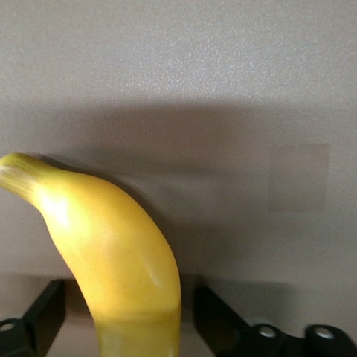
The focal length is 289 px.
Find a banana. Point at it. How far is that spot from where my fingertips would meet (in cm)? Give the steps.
Where the fingertips would meet: pixel (133, 290), depth ≈ 16.4 cm
Banana: pixel (115, 260), depth ≈ 10.4 cm
Forward = object depth − fingertip depth = 10.4 − 16.4 = -6.0 cm
Right of the fingertips ≈ -0.2 cm
Down from the fingertips ≈ -3.4 cm
Total distance = √(forward² + right² + down²) = √((-6.0)² + (-0.2)² + (-3.4)²) = 6.9 cm
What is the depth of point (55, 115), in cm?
12.3
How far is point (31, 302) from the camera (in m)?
0.150
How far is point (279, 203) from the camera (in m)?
0.122
